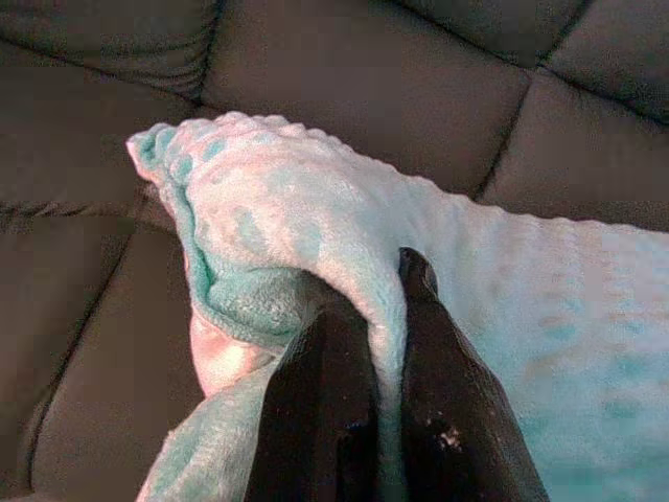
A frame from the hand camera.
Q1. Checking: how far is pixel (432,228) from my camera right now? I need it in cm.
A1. Around 13.6 cm.

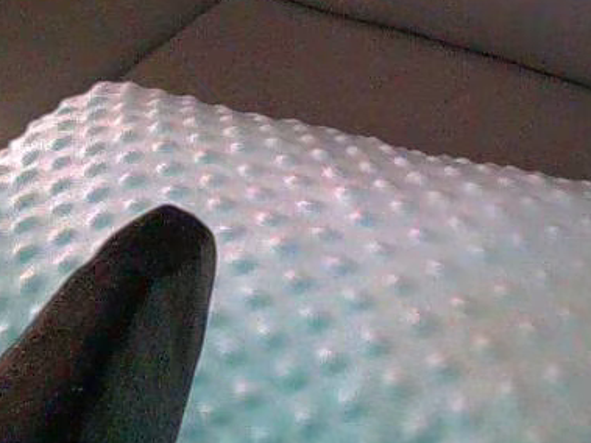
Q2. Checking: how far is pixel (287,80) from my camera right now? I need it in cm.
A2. Around 53.4 cm.

